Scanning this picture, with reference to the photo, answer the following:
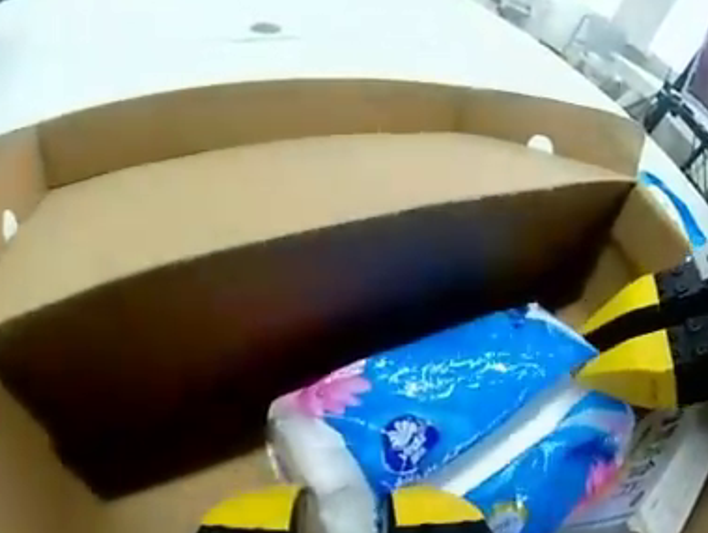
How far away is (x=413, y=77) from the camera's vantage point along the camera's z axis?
375 mm

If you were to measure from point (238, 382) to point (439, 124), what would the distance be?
246 millimetres

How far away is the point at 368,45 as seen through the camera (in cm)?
40.8

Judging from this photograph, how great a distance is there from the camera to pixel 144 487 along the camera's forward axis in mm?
114

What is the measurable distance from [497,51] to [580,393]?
1.999 feet

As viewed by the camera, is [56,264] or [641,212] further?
[641,212]

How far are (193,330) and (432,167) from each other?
10.9 cm

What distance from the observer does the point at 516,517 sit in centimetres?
10.4

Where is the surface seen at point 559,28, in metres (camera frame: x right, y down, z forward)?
(2.482, -2.972, 3.700)

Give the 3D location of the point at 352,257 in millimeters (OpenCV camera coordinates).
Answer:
(-1, -3, 108)

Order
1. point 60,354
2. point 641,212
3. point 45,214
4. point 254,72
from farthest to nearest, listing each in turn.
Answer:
1. point 254,72
2. point 641,212
3. point 45,214
4. point 60,354

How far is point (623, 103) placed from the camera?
1.80m

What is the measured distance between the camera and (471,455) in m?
0.11

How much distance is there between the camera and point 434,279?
14.2 centimetres

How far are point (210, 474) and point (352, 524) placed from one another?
2.38 inches

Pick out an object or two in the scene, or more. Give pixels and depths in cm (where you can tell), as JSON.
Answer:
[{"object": "open cardboard shoe box", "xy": [12, 483]}, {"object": "small white carton", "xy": [649, 490], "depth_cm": 9.9}]

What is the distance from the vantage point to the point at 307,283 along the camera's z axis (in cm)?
10.7

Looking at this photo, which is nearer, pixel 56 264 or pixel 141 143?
pixel 56 264
